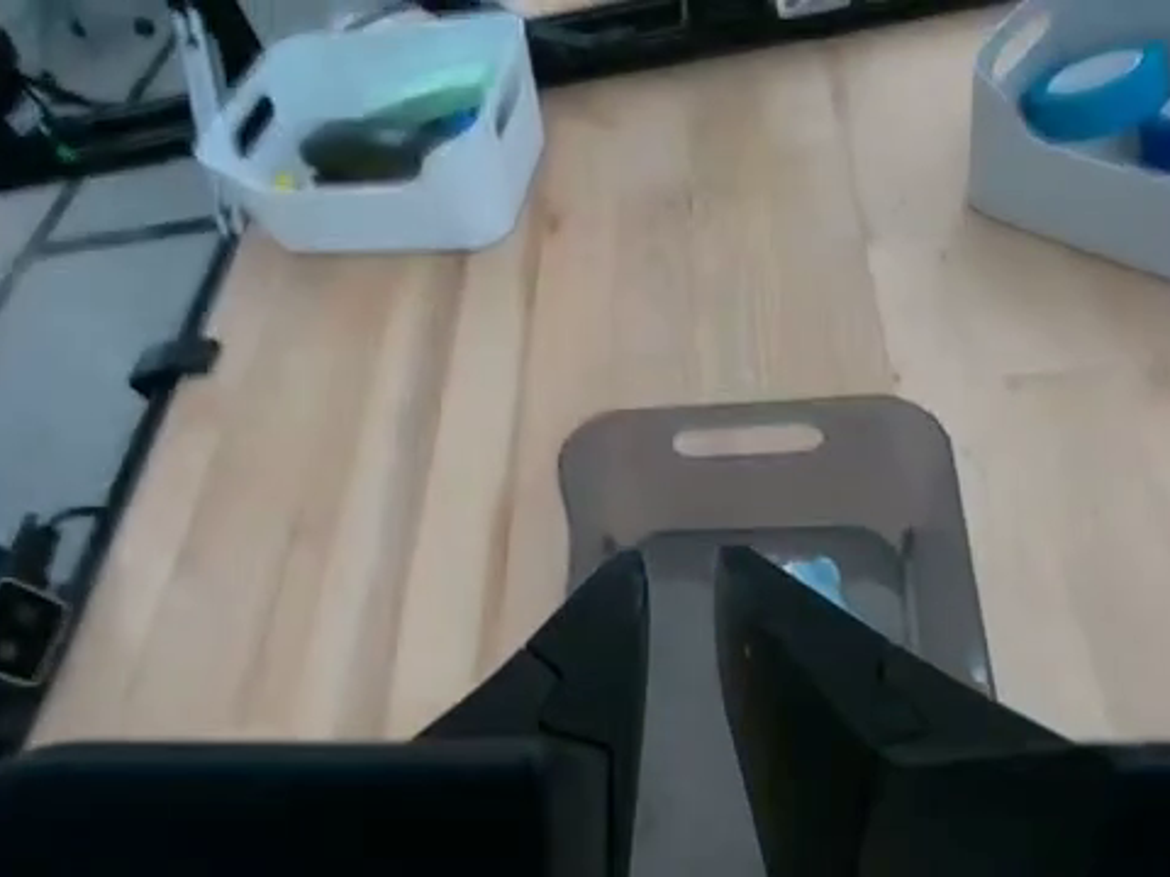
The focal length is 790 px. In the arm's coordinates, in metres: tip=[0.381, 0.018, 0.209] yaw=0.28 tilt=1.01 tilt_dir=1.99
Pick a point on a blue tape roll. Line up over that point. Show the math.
Blue tape roll: at (1098, 96)
Where the gripper would land: (764, 848)
Offset right in the picture ~ 0.209 m
Offset up in the picture ~ 0.324 m
Picture right, in the arm's axes = (cos(yaw), sin(yaw)) = (cos(0.28), sin(0.28)) = (0.961, 0.276)
Picture up, in the arm's axes = (-sin(yaw), cos(yaw)) = (-0.276, 0.961)
Move = offset right * picture right + offset up * picture up = 0.209 * (0.961, 0.276) + 0.324 * (-0.276, 0.961) = (0.111, 0.369) m
Target = tip + move = (0.381, 0.018) + (0.111, 0.369) = (0.492, 0.387) m
Distance to move = sqrt(0.111**2 + 0.369**2) = 0.385 m
Lined up already (within 0.02 m)? 0.385 >= 0.02, so no
